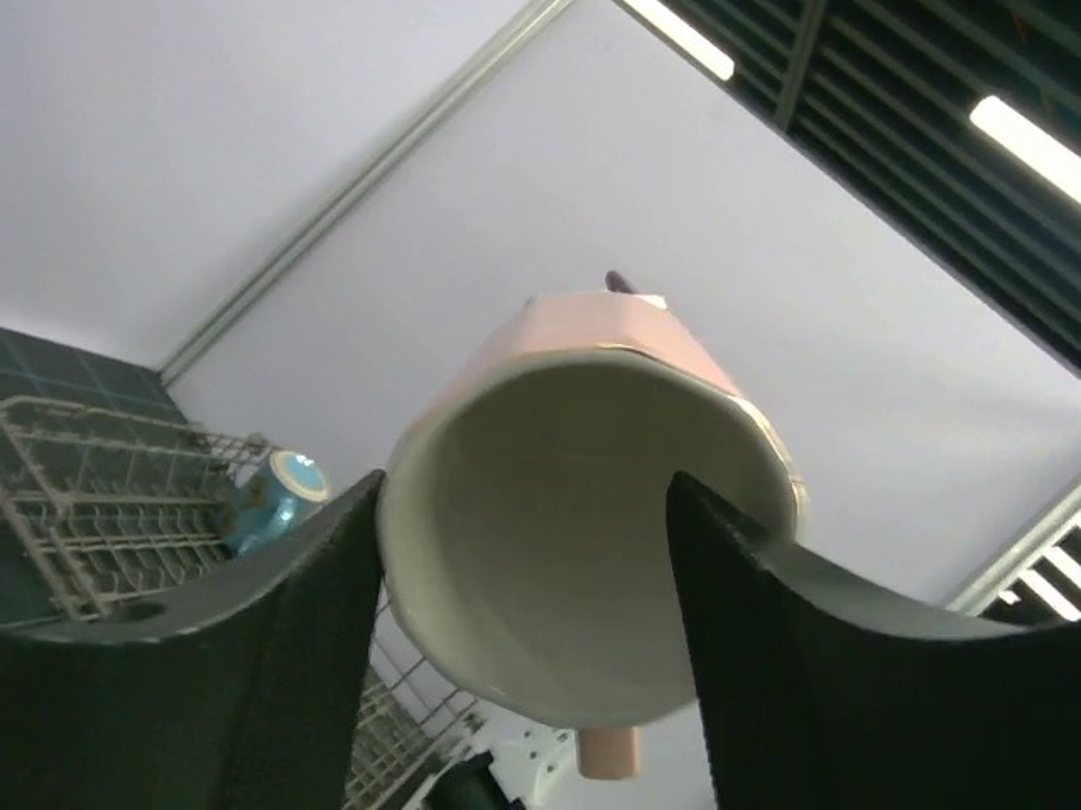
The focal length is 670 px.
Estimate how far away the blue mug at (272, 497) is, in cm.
77.1
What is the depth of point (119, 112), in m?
0.711
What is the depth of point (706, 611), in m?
0.116
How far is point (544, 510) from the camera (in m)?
0.179
